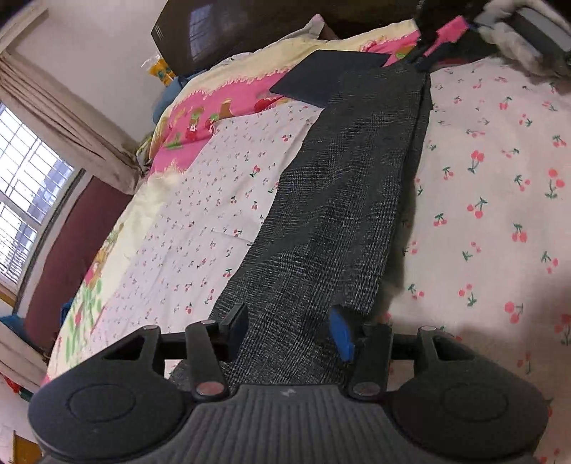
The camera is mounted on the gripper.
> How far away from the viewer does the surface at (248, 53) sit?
The camera is 30.6 inches from the surface at (248, 53).
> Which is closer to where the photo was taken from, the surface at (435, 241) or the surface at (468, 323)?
The surface at (468, 323) is closer.
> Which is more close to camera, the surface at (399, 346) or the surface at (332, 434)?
It looks like the surface at (332, 434) is nearer.
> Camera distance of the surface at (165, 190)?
Approximately 26.4 inches.
